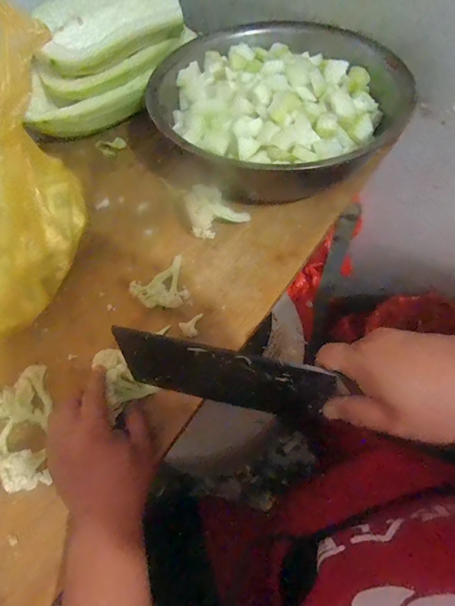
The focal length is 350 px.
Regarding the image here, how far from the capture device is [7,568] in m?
0.34

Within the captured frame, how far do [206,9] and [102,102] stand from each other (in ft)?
0.98

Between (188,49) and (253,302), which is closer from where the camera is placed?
(253,302)

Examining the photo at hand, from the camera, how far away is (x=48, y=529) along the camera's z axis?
35.0 centimetres

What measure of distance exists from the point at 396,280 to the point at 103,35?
2.752ft

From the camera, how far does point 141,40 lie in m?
0.58

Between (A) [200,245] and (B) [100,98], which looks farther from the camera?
(B) [100,98]

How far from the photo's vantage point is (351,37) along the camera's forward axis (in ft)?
1.97

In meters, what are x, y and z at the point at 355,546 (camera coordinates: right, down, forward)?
(0.104, 0.198, 0.283)

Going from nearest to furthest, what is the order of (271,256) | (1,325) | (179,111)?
(1,325) < (271,256) < (179,111)

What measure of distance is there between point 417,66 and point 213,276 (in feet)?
1.58

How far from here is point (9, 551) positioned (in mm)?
341

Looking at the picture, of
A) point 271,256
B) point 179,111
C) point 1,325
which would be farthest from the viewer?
point 179,111

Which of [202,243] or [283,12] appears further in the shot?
[283,12]

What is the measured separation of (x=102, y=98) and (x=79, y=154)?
105 mm

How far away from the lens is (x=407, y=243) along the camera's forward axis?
85.5 cm

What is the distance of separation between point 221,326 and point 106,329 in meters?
0.15

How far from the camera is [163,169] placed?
0.59 metres

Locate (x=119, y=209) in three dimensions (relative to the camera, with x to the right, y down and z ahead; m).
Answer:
(-0.174, -0.151, 0.562)

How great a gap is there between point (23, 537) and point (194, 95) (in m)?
0.63

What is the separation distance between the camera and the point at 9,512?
356 mm

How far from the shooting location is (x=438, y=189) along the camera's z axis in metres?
0.71

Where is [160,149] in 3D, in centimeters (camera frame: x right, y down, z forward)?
(-11.9, -27.2, 62.0)
